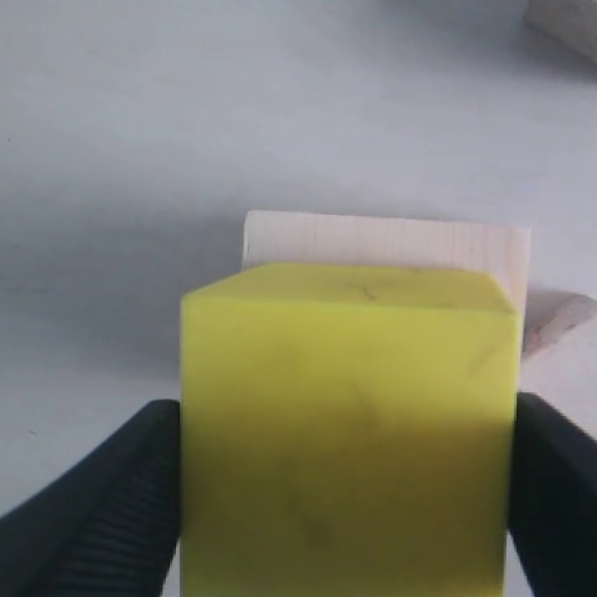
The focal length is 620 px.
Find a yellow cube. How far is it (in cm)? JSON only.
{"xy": [350, 402], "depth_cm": 10.1}
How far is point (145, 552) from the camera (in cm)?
9.1
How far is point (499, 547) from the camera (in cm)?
10.1
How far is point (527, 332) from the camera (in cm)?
23.4
